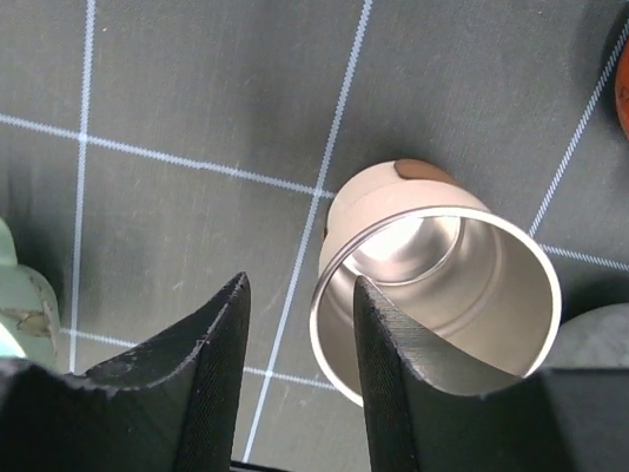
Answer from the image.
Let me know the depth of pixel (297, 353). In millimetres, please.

248

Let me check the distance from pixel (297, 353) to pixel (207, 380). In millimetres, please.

170

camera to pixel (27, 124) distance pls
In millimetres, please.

203

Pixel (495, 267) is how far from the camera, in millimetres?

177

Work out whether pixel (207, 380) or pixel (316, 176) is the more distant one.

pixel (316, 176)

